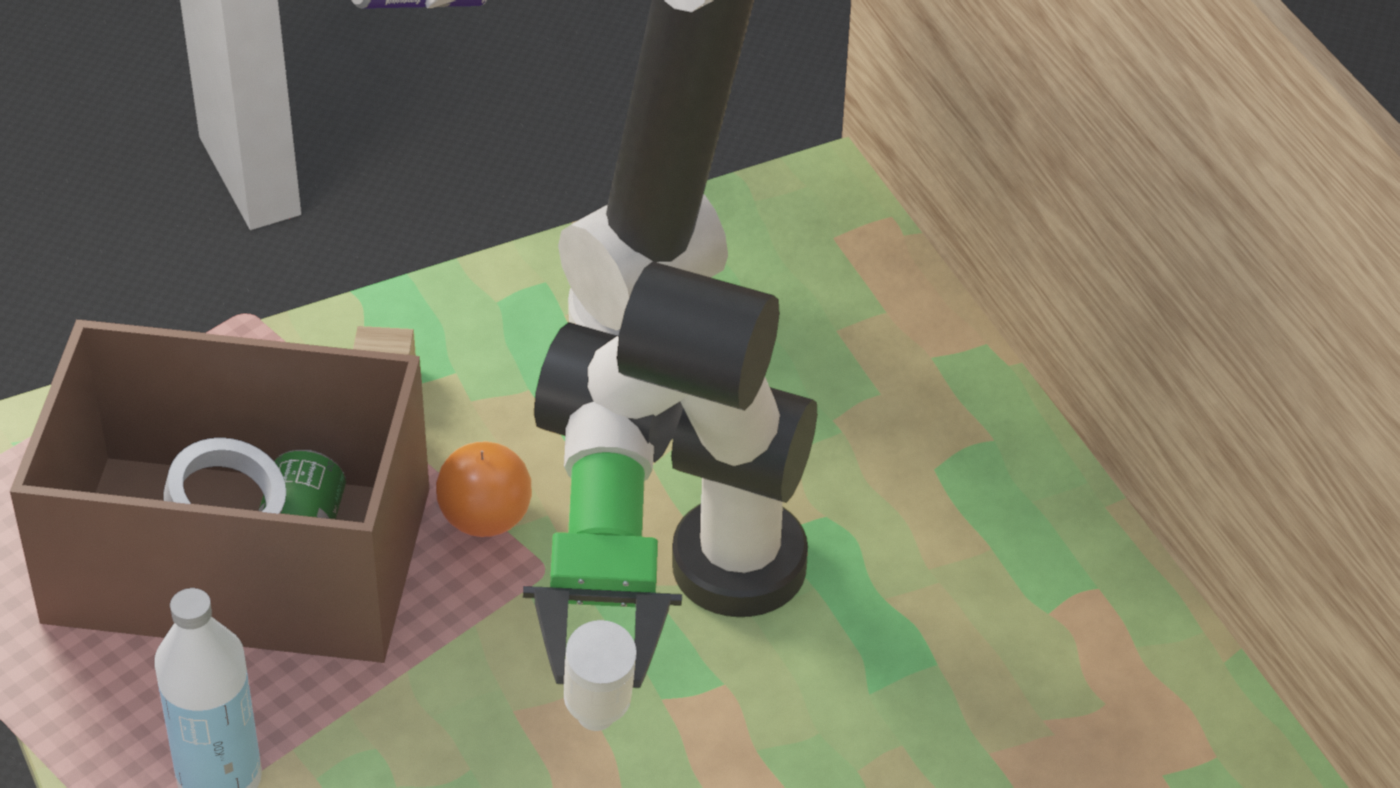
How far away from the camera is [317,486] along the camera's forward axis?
2561 millimetres

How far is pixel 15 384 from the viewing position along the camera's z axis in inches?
156.73

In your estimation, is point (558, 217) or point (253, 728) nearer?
point (253, 728)

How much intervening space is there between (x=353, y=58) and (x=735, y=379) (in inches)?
94.40

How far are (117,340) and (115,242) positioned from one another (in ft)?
5.47

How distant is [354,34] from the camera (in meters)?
4.50

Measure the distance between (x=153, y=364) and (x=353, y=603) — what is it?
29.3 centimetres

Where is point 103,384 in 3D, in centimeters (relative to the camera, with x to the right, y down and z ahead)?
(-52.2, -0.8, 259.1)

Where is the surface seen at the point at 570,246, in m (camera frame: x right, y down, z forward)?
(-0.119, -0.135, 2.710)

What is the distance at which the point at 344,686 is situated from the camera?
2492mm

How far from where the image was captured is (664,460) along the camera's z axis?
2676 millimetres

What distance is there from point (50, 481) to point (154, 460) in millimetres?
173

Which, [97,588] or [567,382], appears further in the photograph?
[97,588]

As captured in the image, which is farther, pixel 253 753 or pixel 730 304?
pixel 253 753

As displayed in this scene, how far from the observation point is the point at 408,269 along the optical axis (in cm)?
414.7

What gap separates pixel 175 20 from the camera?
4515 millimetres

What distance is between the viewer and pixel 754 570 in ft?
8.34
